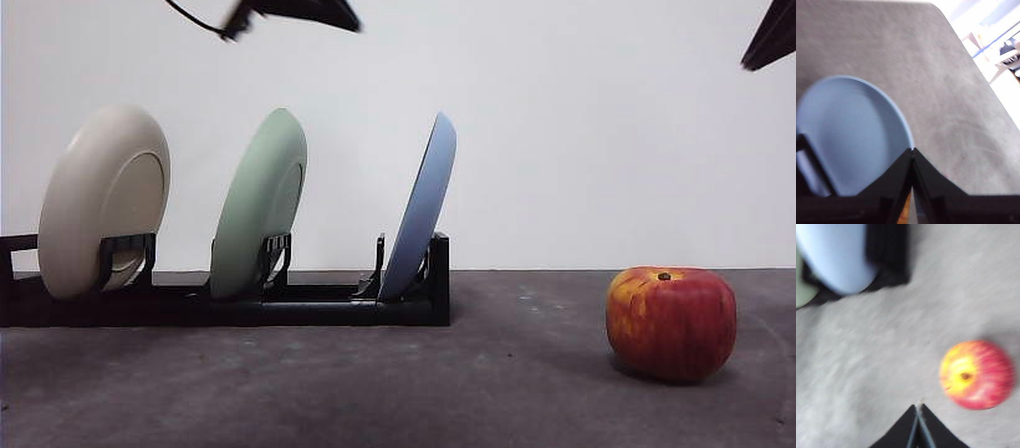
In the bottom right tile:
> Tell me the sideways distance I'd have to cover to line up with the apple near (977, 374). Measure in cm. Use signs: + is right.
5.6
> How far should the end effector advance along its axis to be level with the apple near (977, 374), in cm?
11.0
